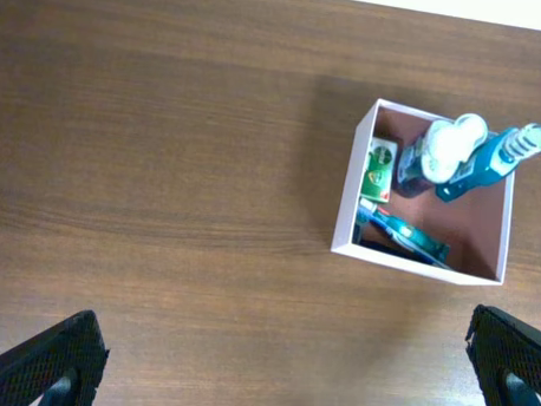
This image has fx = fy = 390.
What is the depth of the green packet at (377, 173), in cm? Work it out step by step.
Actual size ≈ 9.1 cm
Edge pixels: (373, 201), (384, 139)
Size in the image = √((384 − 373)² + (201 − 139)²) = 63 px
Distance = focal length × actual size / size in the image = 390 × 9.1 / 63 = 56.3 cm
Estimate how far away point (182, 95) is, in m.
0.55
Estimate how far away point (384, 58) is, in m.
0.61
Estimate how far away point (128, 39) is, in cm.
56.3
